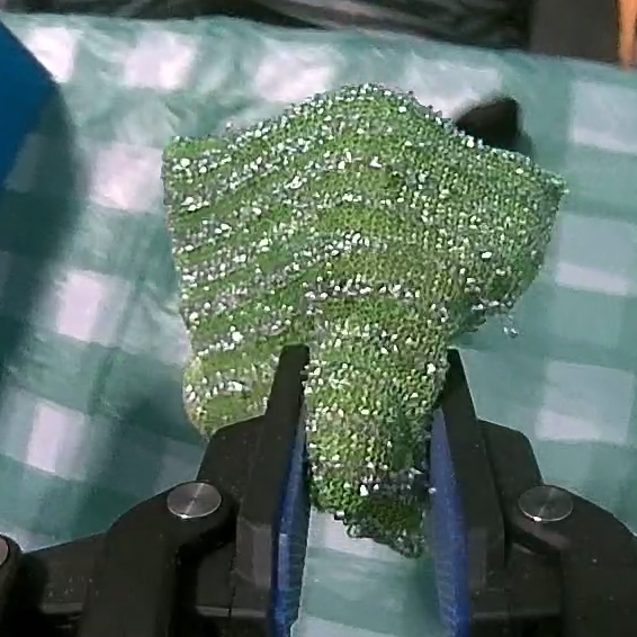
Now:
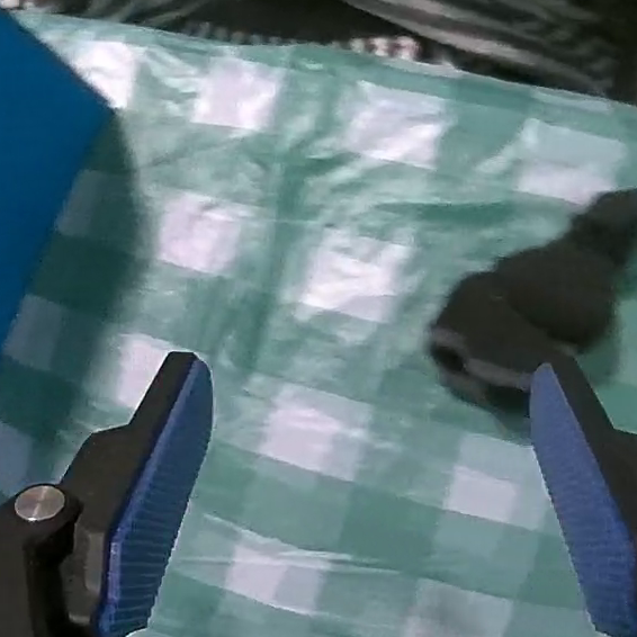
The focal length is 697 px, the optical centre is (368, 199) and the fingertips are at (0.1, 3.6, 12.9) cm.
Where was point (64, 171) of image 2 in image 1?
[13, 136]
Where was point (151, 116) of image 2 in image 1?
[87, 85]
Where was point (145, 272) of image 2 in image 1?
[82, 215]
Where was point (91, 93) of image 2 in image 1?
[37, 69]
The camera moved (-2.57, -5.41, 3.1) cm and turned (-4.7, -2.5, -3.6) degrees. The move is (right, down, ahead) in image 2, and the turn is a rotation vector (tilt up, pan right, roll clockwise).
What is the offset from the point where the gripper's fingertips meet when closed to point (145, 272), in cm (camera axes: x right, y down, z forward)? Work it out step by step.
Same point in image 1: (82, 215)
Lens distortion: large, but it mostly cancels out here
With the camera's turn undone = (82, 215) rotated by (4.7, 2.5, 3.6) degrees = (118, 141)
Shift in y = 141 - 272 = -131 px
Pixels from centre = 141 - 199 = -58 px
Depth = (focal length × move down - pixels from centre × move ahead) / shift = (697 × (-5.41) - (-58) × 3.1) / (-131) = (-3770.77 - (-179.8)) / (-131) = -3590.97 / (-131) = 27.4 cm
Right of the camera ≈ -9.1 cm
Down from the camera ≈ 3.0 cm
Offset = (right, down, depth) - fingertips = (-9.1, 3.0, 27.4) - (0.1, 3.6, 12.9) = (-9.2, -0.6, 14.5) cm
Between the fingers? no
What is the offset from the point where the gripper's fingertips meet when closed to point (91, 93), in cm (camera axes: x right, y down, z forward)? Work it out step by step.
Same point in image 1: (37, 69)
Lens distortion: too large to triangulate
Depth ≈ 27.5 cm
Right of the camera ≈ -11.6 cm
Down from the camera ≈ -4.4 cm
Offset = (right, down, depth) - fingertips = (-11.6, -4.4, 27.5) - (0.1, 3.6, 12.9) = (-11.7, -8.0, 14.6) cm
Between the fingers? no
